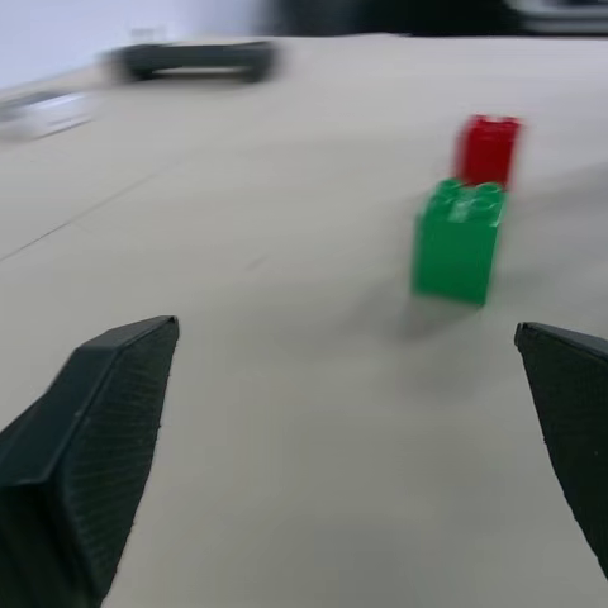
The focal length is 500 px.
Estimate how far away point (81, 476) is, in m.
0.061
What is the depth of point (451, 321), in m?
0.205
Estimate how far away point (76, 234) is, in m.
0.290
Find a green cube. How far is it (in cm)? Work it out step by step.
Location: (459, 221)
Opposite edges: (444, 295), (465, 188)
Size in the image = √((465 − 444)² + (295 − 188)²) = 109 px
Real size ≈ 4.8 cm
Depth = focal length × real size ÷ size in the image = 500 × 4.8 ÷ 109 = 22.0 cm
